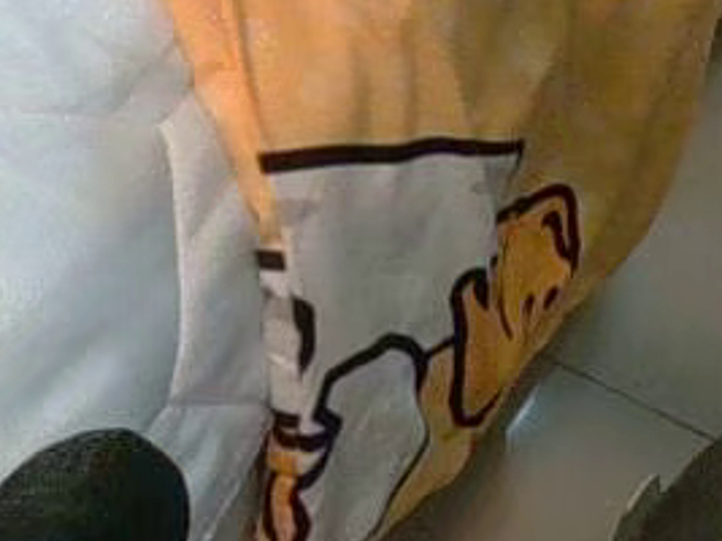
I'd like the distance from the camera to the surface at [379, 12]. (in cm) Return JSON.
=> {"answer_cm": 35.0}
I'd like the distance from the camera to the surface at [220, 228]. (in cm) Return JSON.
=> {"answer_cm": 32.1}
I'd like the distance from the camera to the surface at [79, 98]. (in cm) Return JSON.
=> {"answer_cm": 30.5}
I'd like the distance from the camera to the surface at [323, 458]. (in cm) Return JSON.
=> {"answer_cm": 37.7}
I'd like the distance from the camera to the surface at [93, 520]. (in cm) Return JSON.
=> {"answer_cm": 8.4}
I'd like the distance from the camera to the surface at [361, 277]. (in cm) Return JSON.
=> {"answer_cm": 36.1}
